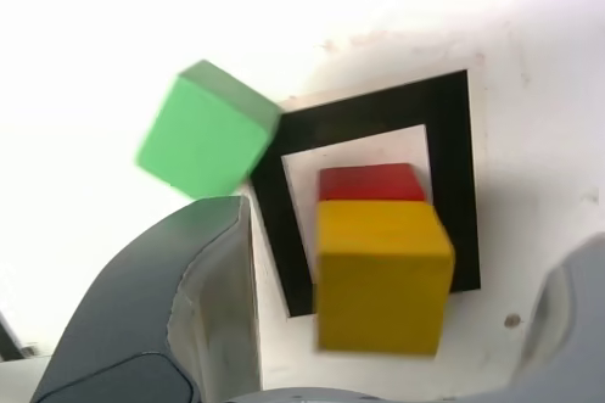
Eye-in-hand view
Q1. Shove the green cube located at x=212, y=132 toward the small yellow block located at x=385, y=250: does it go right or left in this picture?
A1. Right

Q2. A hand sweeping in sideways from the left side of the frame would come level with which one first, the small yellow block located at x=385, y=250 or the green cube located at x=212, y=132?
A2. The green cube

